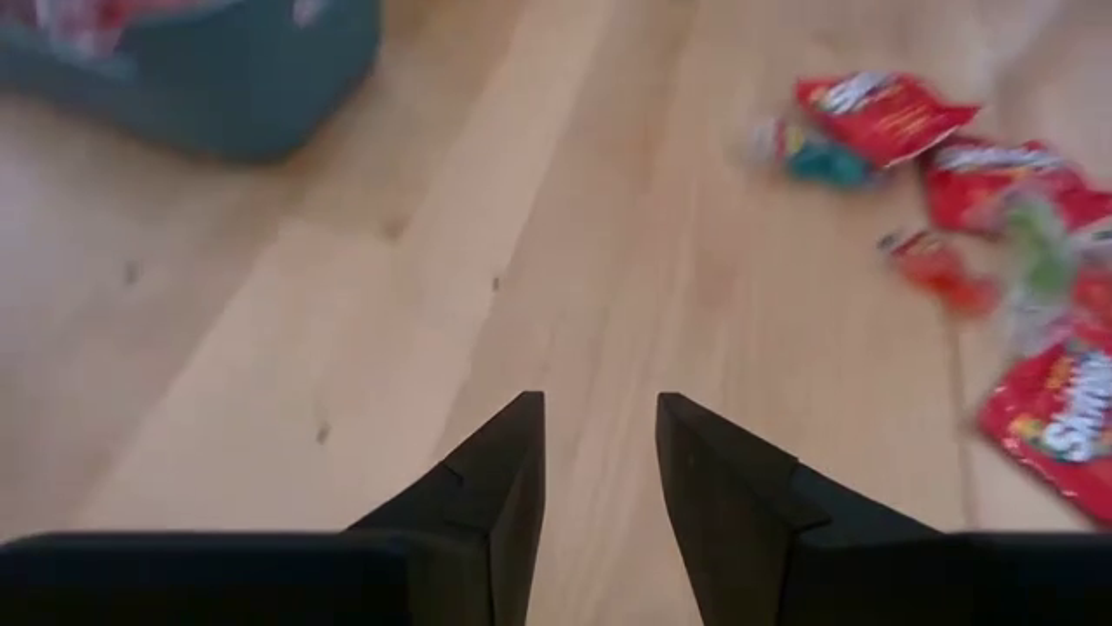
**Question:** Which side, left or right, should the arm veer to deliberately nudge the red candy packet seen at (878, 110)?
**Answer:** right

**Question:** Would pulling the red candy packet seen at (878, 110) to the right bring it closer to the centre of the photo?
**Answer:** no

